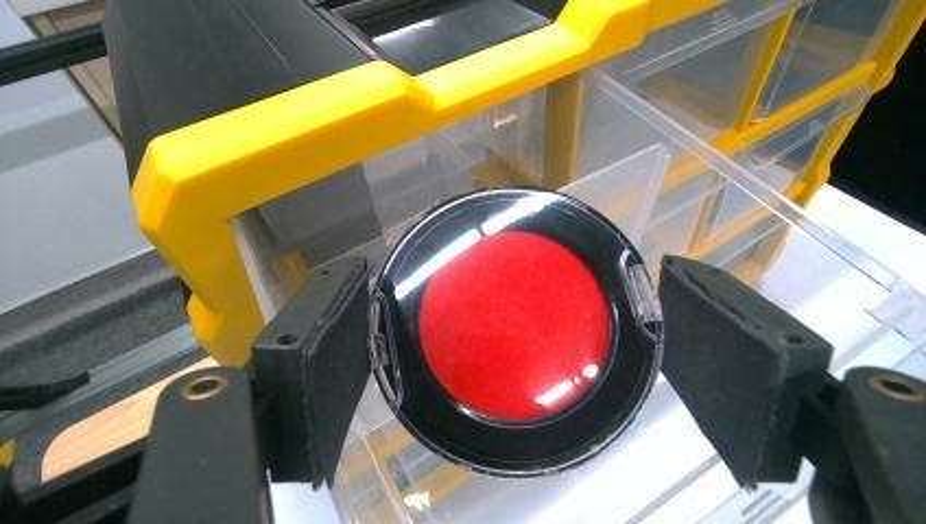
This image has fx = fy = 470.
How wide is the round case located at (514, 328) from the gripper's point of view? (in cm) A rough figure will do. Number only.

5

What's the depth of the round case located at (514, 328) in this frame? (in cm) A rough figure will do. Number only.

8

